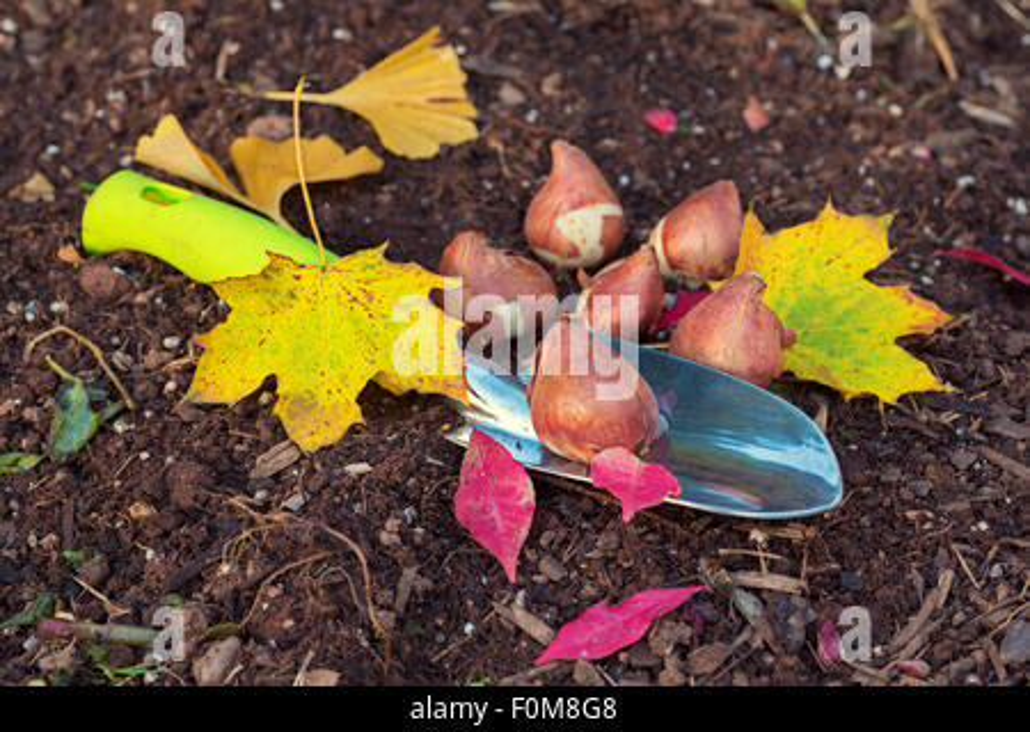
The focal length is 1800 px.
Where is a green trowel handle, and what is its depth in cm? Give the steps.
Pixel: (186, 229)
Endpoints: (85, 209), (333, 261)
Span in pixels = sqrt((333 - 85)^2 + (261 - 209)^2) = 253 px
Real span ≈ 10.3 cm
Depth = focal length * real span / span in pixels = 1800 * 10.3 / 253 = 73.3 cm
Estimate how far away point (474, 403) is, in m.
0.682
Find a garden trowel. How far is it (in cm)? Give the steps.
Pixel: (690, 442)
Endpoints: (474, 396), (836, 470)
Span in pixels = sqrt((836 - 474)^2 + (470 - 396)^2) = 369 px
Real span ≈ 13.7 cm
Depth = focal length * real span / span in pixels = 1800 * 13.7 / 369 = 66.8 cm
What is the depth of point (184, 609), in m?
0.633
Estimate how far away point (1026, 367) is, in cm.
73.2
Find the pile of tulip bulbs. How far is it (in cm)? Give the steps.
Pixel: (614, 305)
Endpoints: (440, 268), (793, 337)
Span in pixels = sqrt((793 - 440)^2 + (337 - 268)^2) = 360 px
Real span ≈ 14.2 cm
Depth = focal length * real span / span in pixels = 1800 * 14.2 / 360 = 71.0 cm
